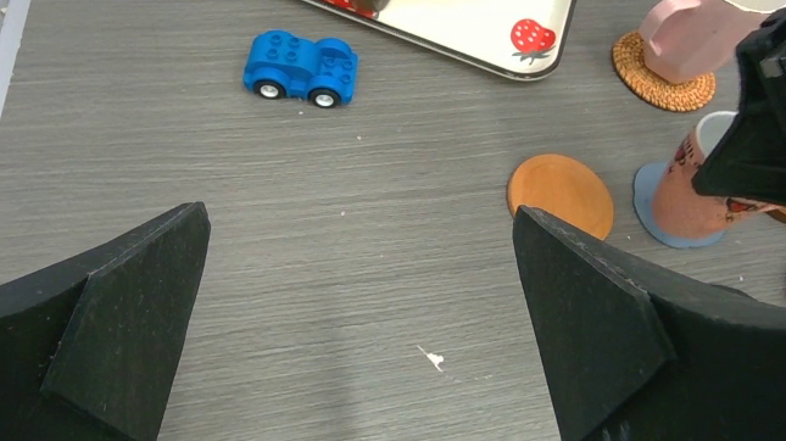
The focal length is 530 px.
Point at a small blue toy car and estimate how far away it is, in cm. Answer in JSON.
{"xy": [301, 67], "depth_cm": 44.2}
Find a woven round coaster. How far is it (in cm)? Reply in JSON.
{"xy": [659, 85], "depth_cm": 52.3}
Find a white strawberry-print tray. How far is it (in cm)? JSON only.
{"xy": [474, 16], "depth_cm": 54.7}
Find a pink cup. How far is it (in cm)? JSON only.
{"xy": [706, 7], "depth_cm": 43.9}
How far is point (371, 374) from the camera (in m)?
0.36
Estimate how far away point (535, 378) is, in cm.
36.8
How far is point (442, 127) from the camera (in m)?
0.47
